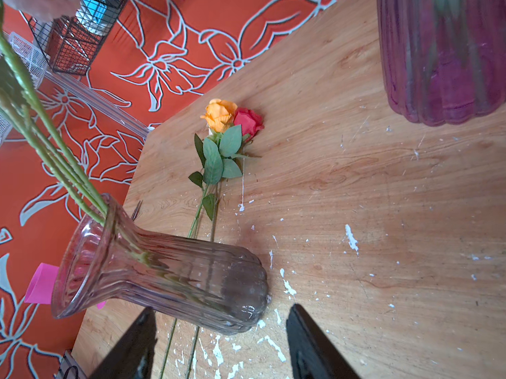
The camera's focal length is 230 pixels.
Q1. When handing tools across in bottom-to-top image order, which of the vase at pixel (202,281) or the small red rose at pixel (247,118) passes over first?
A1. the vase

Q2. Viewing the camera frame through a mirror by mistake, on which side of the gripper would the small red rose at pixel (247,118) seem to be, left or right?
A2. left

